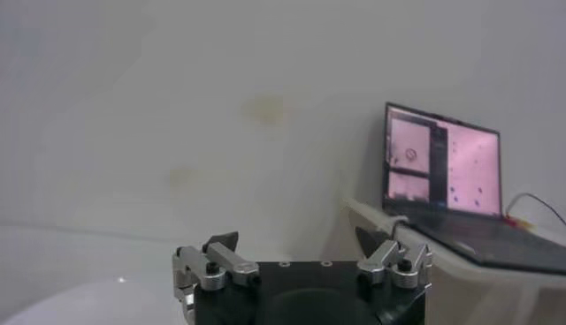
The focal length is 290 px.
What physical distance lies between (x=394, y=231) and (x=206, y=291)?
0.46 metres

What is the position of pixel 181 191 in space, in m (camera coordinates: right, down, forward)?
(-0.227, 0.051, 0.639)

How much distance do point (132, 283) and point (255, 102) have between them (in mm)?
424

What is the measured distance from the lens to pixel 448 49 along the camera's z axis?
30.27 inches

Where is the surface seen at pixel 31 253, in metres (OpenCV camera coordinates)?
(-0.426, 0.144, 0.484)

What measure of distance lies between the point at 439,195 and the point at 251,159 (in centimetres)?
45.9

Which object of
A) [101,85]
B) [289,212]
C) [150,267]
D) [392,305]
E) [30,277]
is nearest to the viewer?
[392,305]

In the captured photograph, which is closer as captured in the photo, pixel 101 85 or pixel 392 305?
pixel 392 305

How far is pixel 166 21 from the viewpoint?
595 millimetres

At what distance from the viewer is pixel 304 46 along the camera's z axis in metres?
0.67

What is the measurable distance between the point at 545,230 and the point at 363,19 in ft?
2.82

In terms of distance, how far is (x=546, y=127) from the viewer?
89.4cm

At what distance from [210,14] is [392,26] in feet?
1.44

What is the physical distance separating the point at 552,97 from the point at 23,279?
4.392ft

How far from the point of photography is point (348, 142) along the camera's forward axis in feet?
2.40

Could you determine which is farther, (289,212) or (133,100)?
(289,212)

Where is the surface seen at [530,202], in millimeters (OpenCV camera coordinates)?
(765, 109, 899)

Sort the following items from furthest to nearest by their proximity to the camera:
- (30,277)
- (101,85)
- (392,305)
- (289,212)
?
(289,212) > (101,85) > (30,277) > (392,305)

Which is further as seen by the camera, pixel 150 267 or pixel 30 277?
pixel 150 267

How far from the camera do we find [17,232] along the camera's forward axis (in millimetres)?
539

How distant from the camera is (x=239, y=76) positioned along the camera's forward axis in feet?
2.10

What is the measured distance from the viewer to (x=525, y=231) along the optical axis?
676 millimetres

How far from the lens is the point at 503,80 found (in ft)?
2.72
